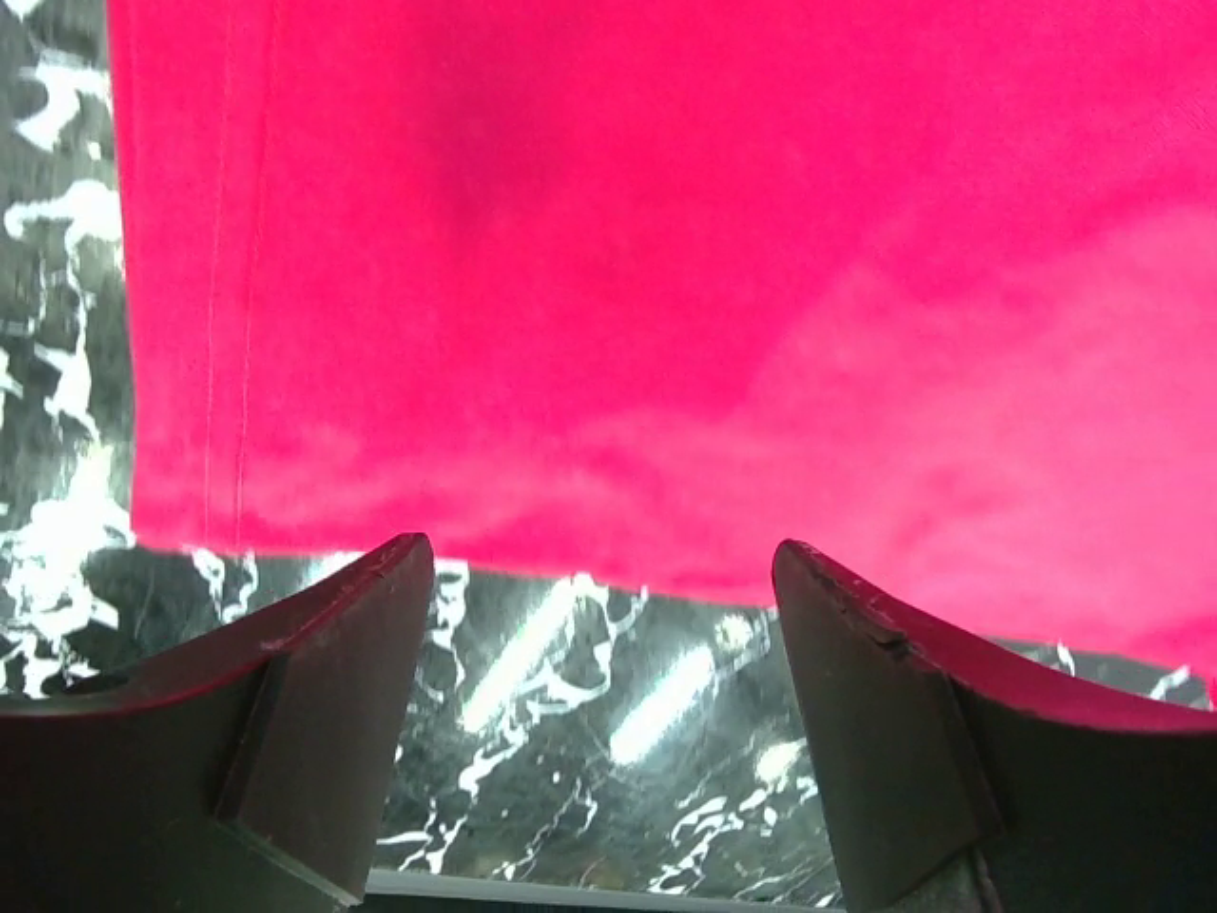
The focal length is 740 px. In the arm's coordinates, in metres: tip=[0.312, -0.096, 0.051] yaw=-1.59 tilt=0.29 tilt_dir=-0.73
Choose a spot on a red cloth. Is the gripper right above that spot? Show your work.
Red cloth: at (636, 293)
Going straight down, the gripper lands at: (573, 447)
Error right in the image ~ 0.014 m
Error up in the image ~ 0.038 m
Image right, in the arm's axes = (cos(yaw), sin(yaw)) = (cos(-1.59), sin(-1.59)) = (-0.019, -1.000)
Image up, in the arm's axes = (-sin(yaw), cos(yaw)) = (1.000, -0.019)
Move = error right * image right + error up * image up = 0.014 * (-0.019, -1.000) + 0.038 * (1.000, -0.019) = (0.038, -0.015) m
Target = tip + move = (0.312, -0.096) + (0.038, -0.015) = (0.350, -0.111) m
Distance to move = sqrt(0.038**2 + (-0.015)**2) = 0.041 m
Lined up (within 0.02 m)? 0.041 >= 0.02, so no
